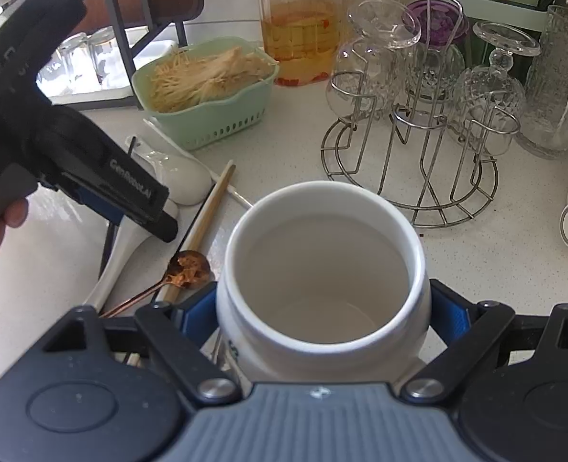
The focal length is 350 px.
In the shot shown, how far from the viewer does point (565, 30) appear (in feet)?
0.67

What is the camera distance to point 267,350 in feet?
0.31

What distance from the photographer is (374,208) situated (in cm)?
12.1

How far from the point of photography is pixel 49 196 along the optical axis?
32.9 centimetres

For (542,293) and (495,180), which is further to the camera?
(495,180)

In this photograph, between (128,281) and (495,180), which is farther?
(495,180)

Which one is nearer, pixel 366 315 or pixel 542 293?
pixel 366 315

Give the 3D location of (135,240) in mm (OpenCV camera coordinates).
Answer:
(-120, 9, 268)

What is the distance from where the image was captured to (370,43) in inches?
10.00

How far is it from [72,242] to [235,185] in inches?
6.54

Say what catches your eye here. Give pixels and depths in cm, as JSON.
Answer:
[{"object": "white ceramic jar", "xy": [321, 269], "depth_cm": 14.5}, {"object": "copper spoon", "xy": [187, 271], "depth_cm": 25.2}]

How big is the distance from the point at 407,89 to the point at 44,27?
0.29m

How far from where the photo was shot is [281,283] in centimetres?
14.4

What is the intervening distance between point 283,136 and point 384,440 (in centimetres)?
33.3

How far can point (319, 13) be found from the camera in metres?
0.35

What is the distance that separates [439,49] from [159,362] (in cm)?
28.9

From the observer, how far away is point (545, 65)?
242 mm

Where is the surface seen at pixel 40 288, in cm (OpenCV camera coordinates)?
(-22.1, 5.6, 26.1)
